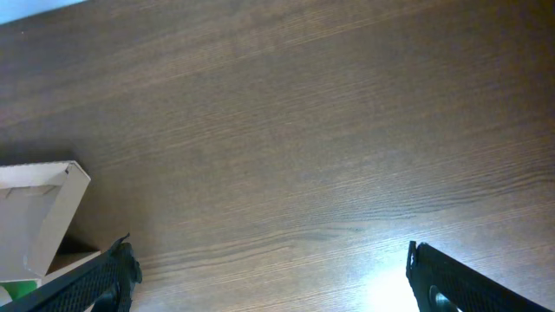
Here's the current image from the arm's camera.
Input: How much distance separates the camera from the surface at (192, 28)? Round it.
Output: around 0.41 m
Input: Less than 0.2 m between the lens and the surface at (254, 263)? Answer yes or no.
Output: no
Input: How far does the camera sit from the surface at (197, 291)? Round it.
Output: around 0.40 m
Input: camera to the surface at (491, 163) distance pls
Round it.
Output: around 0.39 m
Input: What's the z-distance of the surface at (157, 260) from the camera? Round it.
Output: around 0.40 m
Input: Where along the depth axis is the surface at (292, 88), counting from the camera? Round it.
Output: around 0.40 m
